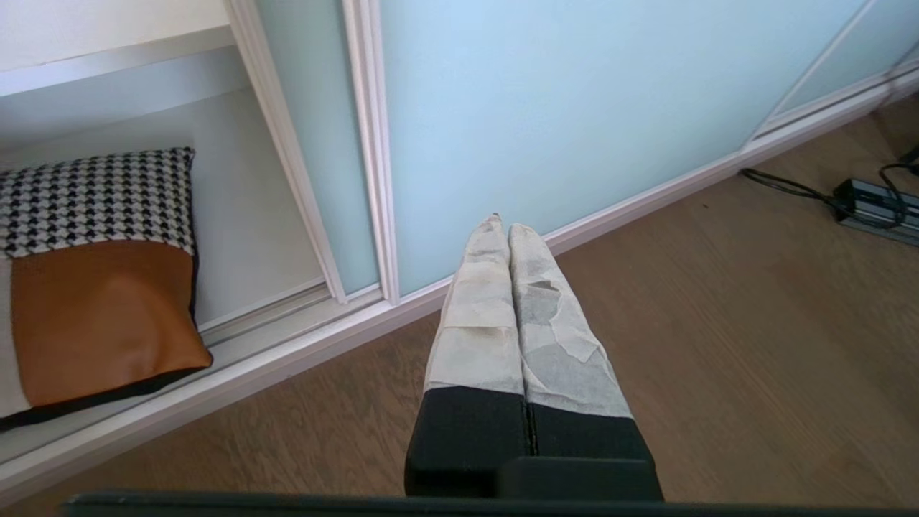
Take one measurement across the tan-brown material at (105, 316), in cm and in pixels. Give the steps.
True size ~ 19.1 cm
Opposite edges: (92, 244), (119, 387)
Size in the image = sqrt((119 - 92)**2 + (387 - 244)**2) = 146 px
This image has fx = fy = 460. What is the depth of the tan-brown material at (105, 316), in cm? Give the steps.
Distance = focal length * true size / size in the image = 460 * 19.1 / 146 = 60.2 cm
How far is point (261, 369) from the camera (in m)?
0.692
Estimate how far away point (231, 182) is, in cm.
81.4
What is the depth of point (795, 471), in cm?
76.4
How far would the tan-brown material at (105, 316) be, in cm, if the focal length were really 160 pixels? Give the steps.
Distance = focal length * true size / size in the image = 160 * 19.1 / 146 = 20.9 cm
